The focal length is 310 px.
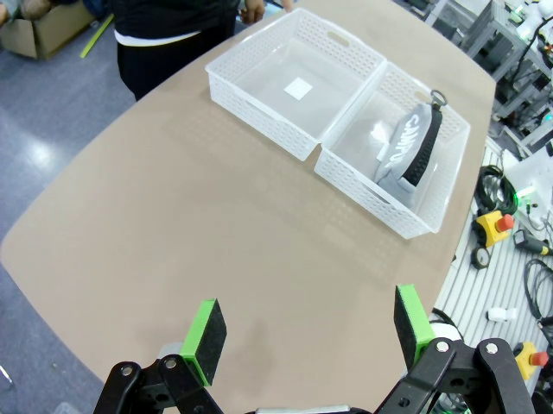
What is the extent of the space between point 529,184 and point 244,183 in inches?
32.31

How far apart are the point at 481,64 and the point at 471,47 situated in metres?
0.31

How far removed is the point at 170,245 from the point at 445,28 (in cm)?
264.0

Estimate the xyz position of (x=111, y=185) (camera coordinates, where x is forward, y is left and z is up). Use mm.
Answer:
(416, 245, 38)

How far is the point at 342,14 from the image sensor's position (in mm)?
708

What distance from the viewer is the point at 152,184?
43.1cm

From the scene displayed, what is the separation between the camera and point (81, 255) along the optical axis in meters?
0.37

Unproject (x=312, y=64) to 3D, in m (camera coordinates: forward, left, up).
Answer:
(0.591, -0.069, 0.302)

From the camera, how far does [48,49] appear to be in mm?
1455

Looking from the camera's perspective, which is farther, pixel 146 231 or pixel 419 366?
pixel 146 231

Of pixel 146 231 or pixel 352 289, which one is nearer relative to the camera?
pixel 146 231

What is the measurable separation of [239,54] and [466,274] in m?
0.69

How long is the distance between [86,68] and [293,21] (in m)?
1.66

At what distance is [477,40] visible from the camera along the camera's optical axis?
179.4 centimetres

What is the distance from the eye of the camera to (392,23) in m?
0.75

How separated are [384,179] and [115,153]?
0.42 m

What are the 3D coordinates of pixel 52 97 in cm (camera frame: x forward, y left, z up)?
(144.1, 135.2, 68.2)

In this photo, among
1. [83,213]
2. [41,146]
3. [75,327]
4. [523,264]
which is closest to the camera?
[75,327]

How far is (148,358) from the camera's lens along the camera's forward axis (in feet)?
1.13

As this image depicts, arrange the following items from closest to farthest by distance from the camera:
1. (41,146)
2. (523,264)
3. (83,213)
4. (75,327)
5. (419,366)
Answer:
(419,366) → (75,327) → (83,213) → (523,264) → (41,146)

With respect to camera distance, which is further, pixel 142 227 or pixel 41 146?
pixel 41 146

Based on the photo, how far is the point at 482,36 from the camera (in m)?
1.72

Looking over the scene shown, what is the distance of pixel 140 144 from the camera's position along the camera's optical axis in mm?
450
